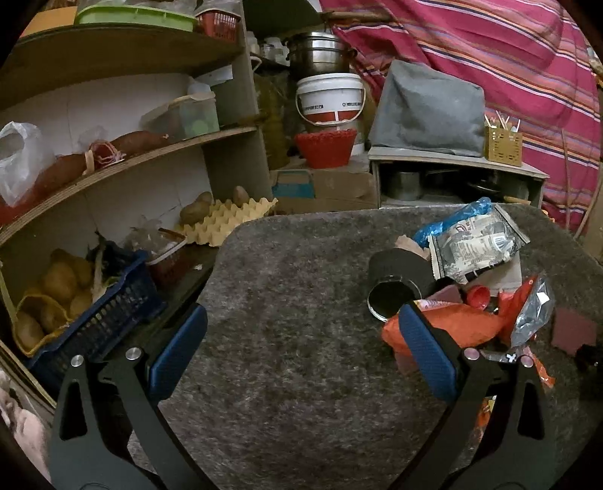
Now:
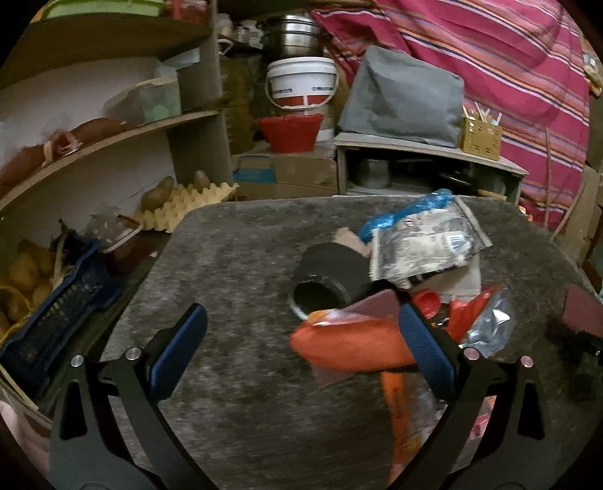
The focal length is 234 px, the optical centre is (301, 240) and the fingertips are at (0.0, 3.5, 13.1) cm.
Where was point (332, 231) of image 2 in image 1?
[386, 240]
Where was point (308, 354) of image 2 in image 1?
[397, 343]
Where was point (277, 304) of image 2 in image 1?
[350, 307]
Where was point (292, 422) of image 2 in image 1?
[380, 410]
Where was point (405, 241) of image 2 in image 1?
[459, 244]
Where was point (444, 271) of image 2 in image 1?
[494, 266]
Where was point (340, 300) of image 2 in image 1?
[416, 296]
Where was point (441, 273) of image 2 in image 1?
[491, 268]
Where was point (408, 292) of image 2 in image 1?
[463, 289]
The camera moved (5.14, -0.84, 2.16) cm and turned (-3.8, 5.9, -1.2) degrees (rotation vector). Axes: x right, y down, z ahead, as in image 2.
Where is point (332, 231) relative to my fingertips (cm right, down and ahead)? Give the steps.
Match in image 1: (386, 240)
Lens distortion: too large to triangulate
Estimated depth ≈ 33.9 cm
Right of the camera = (x - centre x) × depth / focal length = (332 - 301) × 33.9 / 234 = 4.5 cm
Down from the camera = (y - centre y) × depth / focal length = (231 - 240) × 33.9 / 234 = -1.3 cm
From the fingertips = (right, down, depth) - fingertips = (4.5, -1.3, 33.9) - (0.0, 3.5, 13.1) = (4.5, -4.8, 20.8) cm
Between the fingers? no
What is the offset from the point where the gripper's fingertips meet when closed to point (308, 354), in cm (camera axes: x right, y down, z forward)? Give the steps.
Match in image 1: (397, 343)
Lens distortion: too large to triangulate
Estimated depth ≈ 14.9 cm
Right of the camera ≈ 0.5 cm
Down from the camera ≈ 7.9 cm
From the fingertips = (right, down, depth) - fingertips = (0.5, 7.9, 14.9) - (0.0, 3.5, 13.1) = (0.5, 4.4, 1.8) cm
Between the fingers? no
